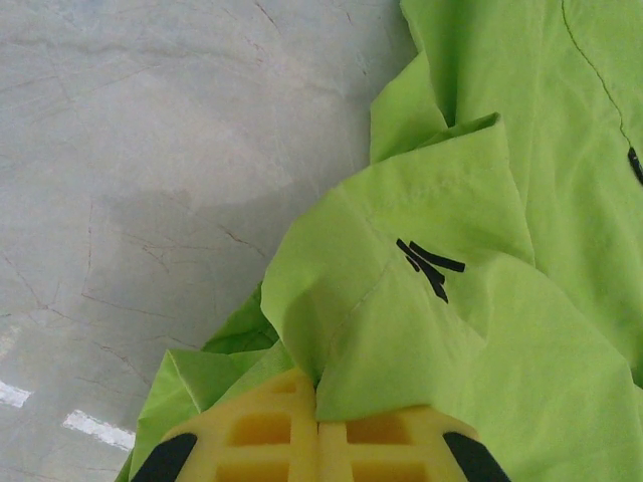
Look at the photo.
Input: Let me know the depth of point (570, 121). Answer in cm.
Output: 25.3 cm.
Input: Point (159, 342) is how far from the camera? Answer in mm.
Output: 173 mm.
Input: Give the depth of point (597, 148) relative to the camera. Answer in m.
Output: 0.261 m.
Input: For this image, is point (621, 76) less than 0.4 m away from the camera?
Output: Yes.
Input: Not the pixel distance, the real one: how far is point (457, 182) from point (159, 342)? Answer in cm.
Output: 14.8 cm.
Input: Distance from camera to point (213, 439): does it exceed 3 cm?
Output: Yes.
